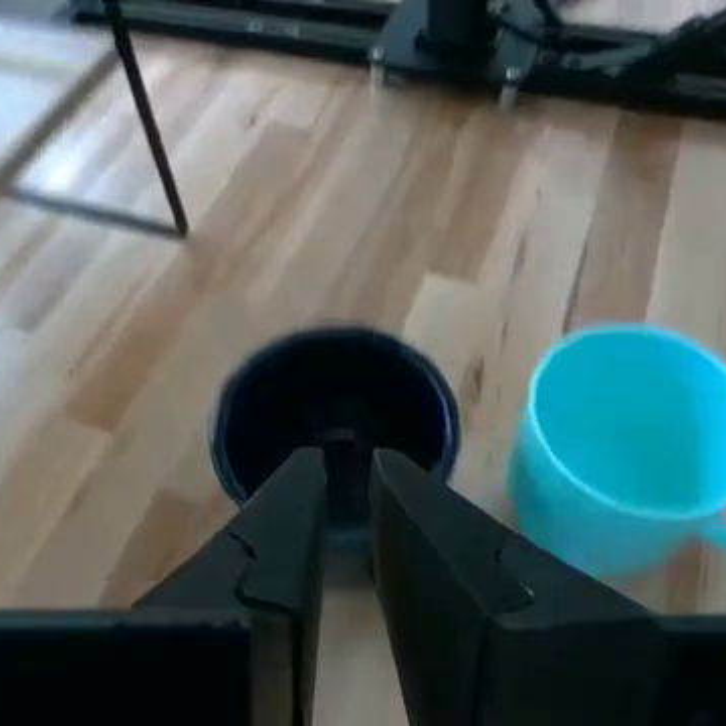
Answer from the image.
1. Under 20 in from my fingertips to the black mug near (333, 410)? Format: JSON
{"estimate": true}
